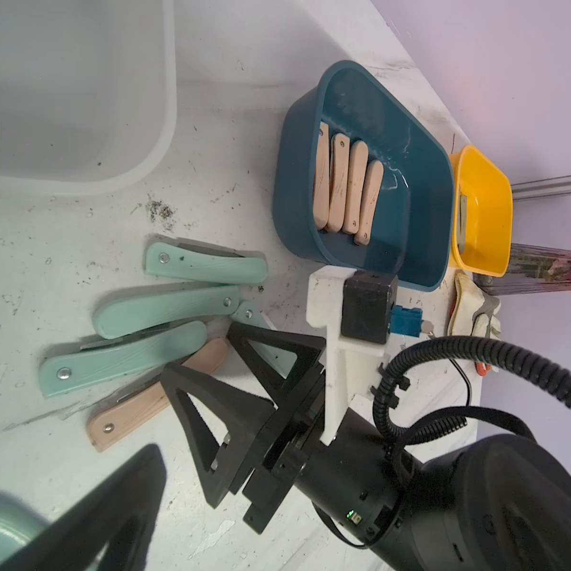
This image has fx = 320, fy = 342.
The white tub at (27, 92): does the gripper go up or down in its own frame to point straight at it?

Up.

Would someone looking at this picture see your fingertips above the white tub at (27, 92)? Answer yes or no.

No.

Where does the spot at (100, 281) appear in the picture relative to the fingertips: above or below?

Above.

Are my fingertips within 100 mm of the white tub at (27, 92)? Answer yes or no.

No.

